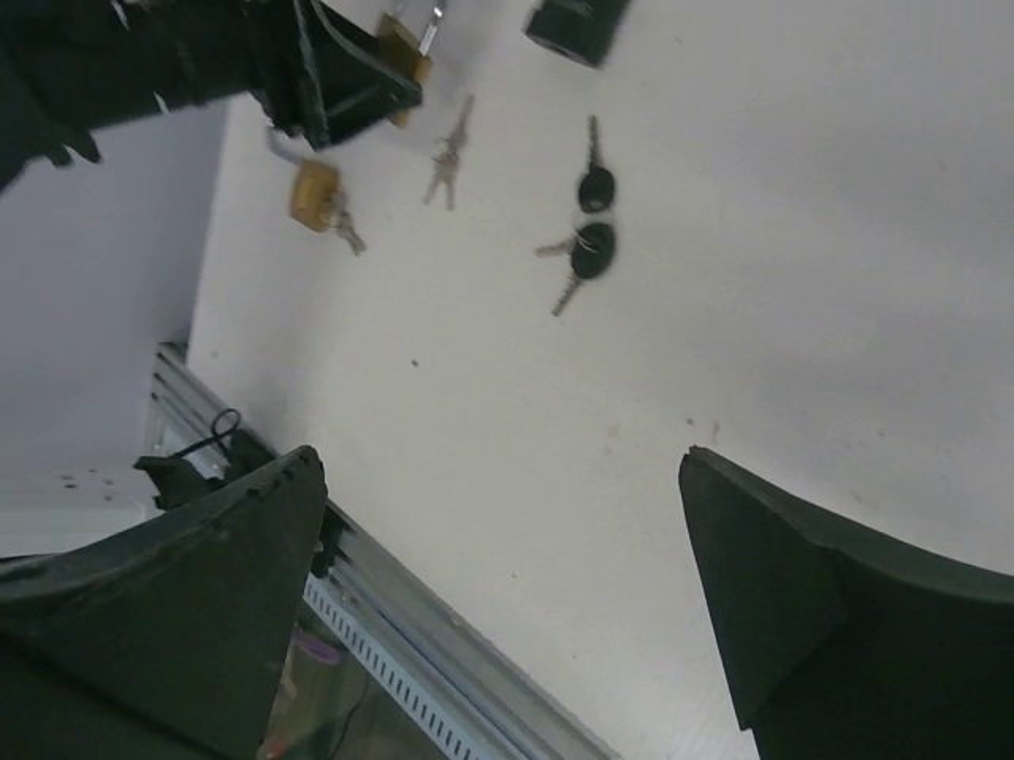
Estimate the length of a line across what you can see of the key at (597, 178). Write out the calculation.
True size ~ 6.3 cm
Endpoints: (597, 117), (597, 212)
Apparent size = 212 - 117 = 95 px
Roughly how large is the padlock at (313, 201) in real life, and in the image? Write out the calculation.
True size ~ 5.8 cm
Endpoints: (308, 226), (321, 163)
Apparent size = sqrt((321 - 308)**2 + (226 - 163)**2) = 64 px
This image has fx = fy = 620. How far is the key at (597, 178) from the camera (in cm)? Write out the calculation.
Depth = focal length * true size / apparent size = 620 * 6.3 / 95 = 41.1 cm
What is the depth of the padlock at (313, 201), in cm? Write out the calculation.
Depth = focal length * true size / apparent size = 620 * 5.8 / 64 = 56.2 cm
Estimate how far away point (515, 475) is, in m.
0.456
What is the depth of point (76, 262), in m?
0.689
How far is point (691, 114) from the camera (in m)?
0.361
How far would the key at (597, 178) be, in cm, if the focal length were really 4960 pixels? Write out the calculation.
Depth = focal length * true size / apparent size = 4960 * 6.3 / 95 = 328.9 cm
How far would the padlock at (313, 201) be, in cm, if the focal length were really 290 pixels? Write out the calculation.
Depth = focal length * true size / apparent size = 290 * 5.8 / 64 = 26.3 cm
